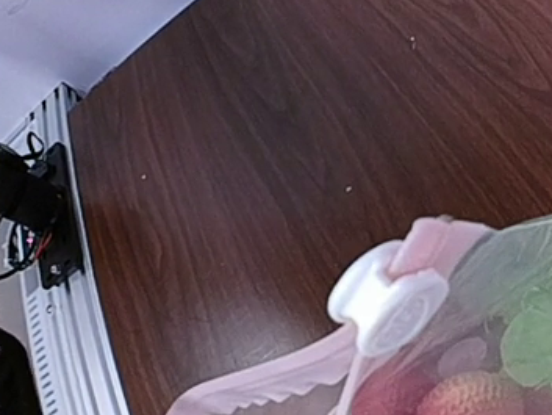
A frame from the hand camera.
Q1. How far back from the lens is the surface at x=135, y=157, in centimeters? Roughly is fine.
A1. 59 cm, roughly.

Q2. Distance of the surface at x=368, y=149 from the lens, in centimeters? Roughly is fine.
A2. It's about 44 cm away.

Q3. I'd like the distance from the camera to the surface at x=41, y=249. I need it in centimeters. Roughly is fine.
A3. It's 61 cm away.

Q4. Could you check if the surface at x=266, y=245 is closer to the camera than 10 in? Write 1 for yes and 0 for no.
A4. 0

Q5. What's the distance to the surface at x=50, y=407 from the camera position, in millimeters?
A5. Estimated at 525 mm.

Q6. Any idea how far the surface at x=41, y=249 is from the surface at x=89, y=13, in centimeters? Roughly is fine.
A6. I'd say 32 cm.

